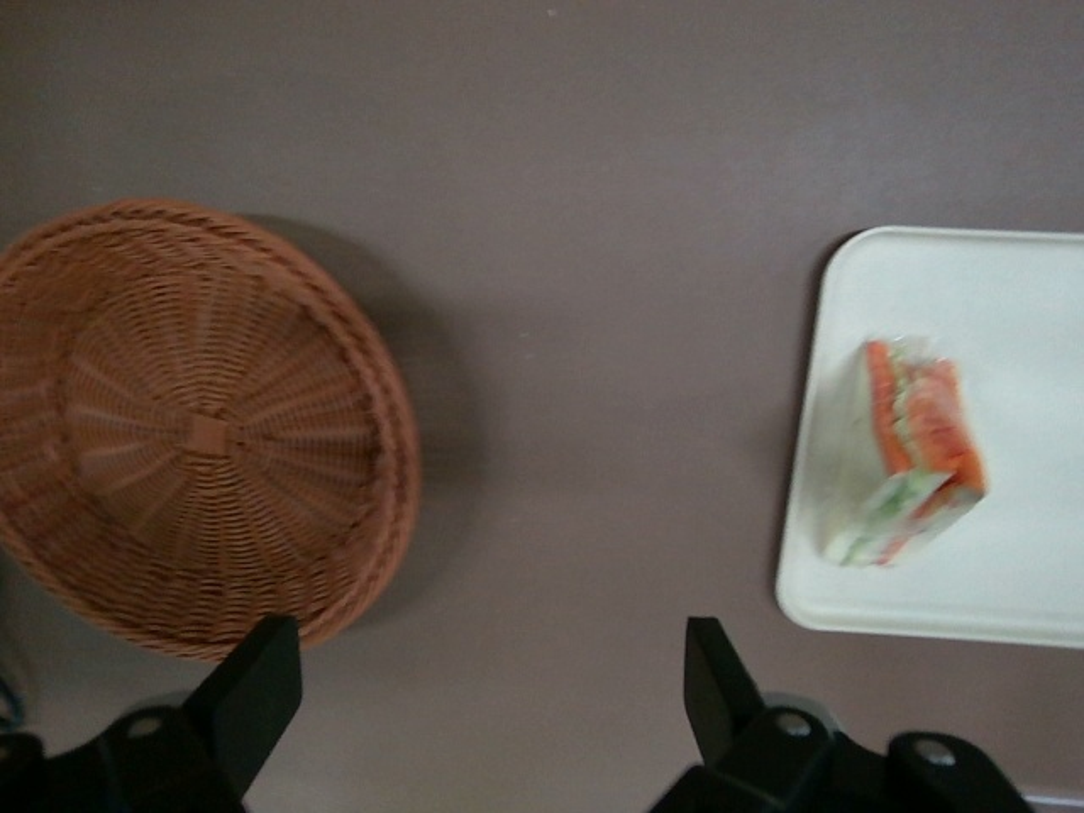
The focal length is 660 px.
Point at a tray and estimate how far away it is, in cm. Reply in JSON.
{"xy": [995, 295], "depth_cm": 38.9}
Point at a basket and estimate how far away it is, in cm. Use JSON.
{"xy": [212, 470], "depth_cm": 44.3}
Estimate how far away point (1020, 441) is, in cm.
41.2
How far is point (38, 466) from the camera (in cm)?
43.1
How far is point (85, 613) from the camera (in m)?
0.430
